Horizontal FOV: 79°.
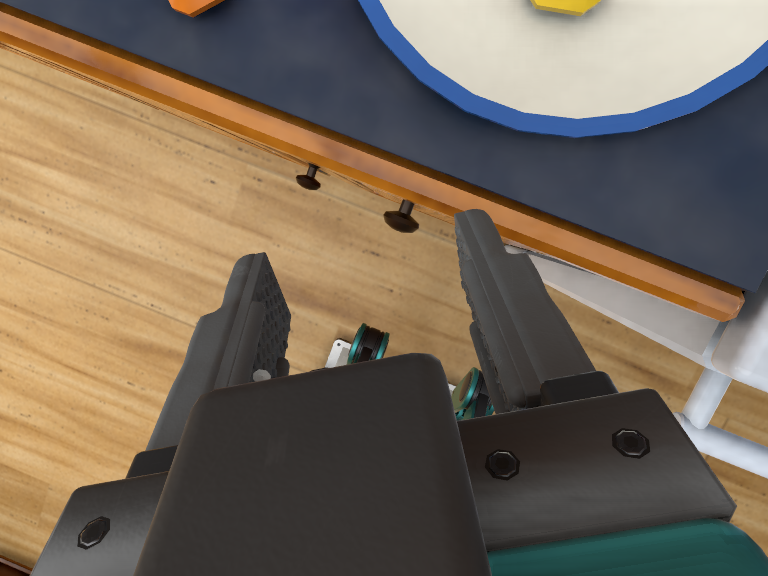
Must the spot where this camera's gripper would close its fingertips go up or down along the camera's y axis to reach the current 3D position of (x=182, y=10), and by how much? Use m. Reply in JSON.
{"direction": "up", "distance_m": 0.138}

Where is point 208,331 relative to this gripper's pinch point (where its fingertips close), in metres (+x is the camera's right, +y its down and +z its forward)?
(-0.040, 0.018, -0.037)

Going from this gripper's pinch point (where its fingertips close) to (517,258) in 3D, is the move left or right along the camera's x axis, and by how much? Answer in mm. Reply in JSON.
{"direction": "right", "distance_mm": 40}

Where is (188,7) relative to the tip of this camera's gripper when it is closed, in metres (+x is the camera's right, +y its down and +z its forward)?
(-0.096, -0.139, 0.086)

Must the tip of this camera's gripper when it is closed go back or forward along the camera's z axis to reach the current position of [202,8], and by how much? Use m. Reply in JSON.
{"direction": "forward", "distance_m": 0.088}

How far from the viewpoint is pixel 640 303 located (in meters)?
0.39

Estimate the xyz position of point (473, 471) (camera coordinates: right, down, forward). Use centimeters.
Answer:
(1.3, 2.6, 6.6)

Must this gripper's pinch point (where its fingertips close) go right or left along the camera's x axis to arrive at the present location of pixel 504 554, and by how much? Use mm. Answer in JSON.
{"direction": "right", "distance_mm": 20}

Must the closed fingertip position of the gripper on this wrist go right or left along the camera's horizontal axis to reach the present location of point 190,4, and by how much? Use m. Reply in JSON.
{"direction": "left", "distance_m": 0.095}

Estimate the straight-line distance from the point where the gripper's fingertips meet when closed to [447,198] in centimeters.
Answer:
11.6

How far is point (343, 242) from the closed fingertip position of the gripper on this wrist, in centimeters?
103.6

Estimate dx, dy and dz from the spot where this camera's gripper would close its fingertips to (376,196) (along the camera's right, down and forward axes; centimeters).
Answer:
(-1.3, -21.9, 100.3)

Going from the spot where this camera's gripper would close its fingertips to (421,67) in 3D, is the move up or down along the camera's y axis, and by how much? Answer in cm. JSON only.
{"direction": "up", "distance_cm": 10.2}

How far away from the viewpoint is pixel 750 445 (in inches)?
13.37

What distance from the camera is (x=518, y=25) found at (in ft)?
0.78

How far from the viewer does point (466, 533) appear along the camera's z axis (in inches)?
1.52

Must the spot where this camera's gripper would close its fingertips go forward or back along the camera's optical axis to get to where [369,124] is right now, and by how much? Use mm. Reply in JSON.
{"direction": "forward", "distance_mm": 98}

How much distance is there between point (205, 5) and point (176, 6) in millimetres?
15
